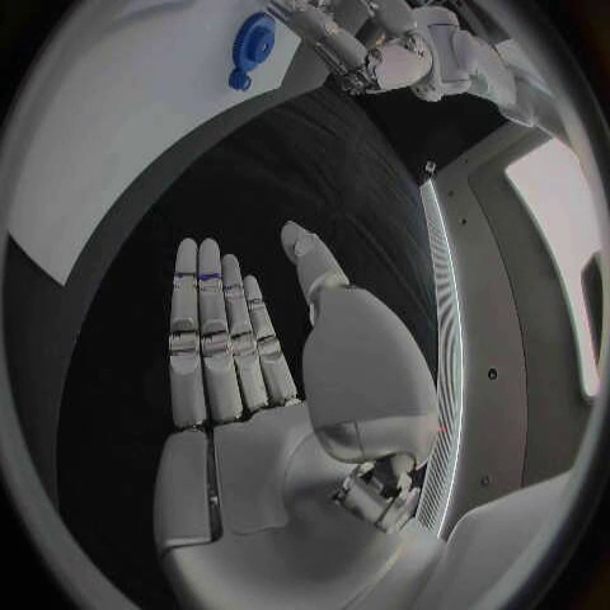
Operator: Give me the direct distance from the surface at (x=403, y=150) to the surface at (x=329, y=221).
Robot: The real-world distance between the surface at (x=403, y=150) and the surface at (x=329, y=221) is approximately 2885 mm.
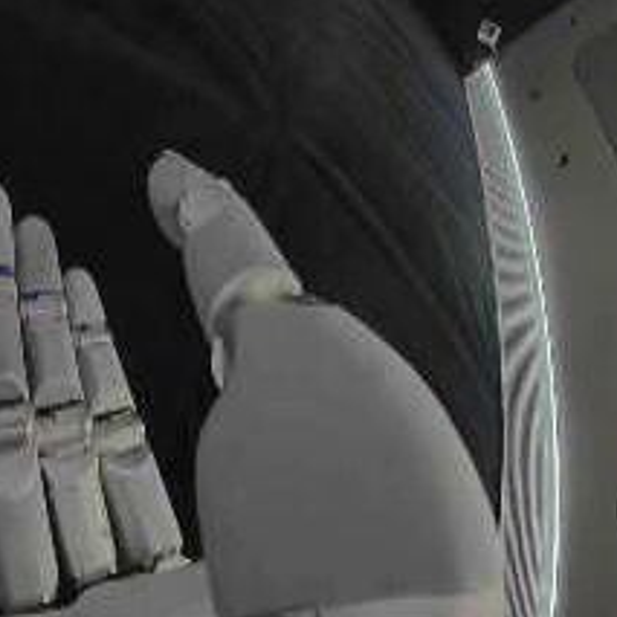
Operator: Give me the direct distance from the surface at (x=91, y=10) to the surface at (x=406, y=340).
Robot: The real-world distance between the surface at (x=91, y=10) and the surface at (x=406, y=340) is approximately 1138 mm.
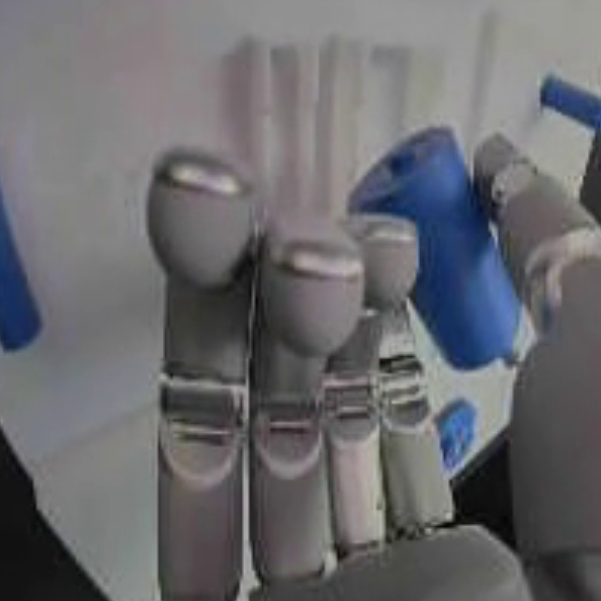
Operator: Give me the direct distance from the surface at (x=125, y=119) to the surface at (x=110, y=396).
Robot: The real-world distance between the surface at (x=125, y=119) and the surface at (x=110, y=396) is approximately 78 mm.
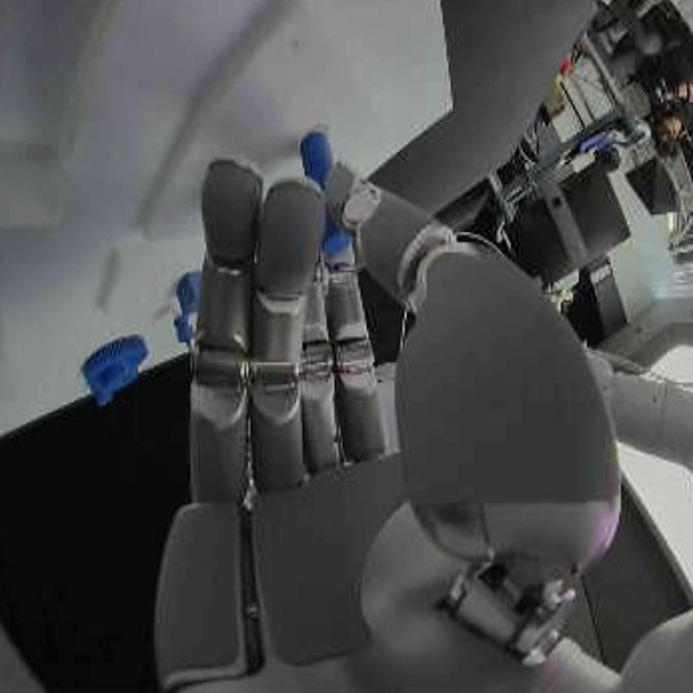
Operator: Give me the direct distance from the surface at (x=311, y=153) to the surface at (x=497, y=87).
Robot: The real-world distance between the surface at (x=311, y=153) and the surface at (x=497, y=87) is approximately 191 mm.
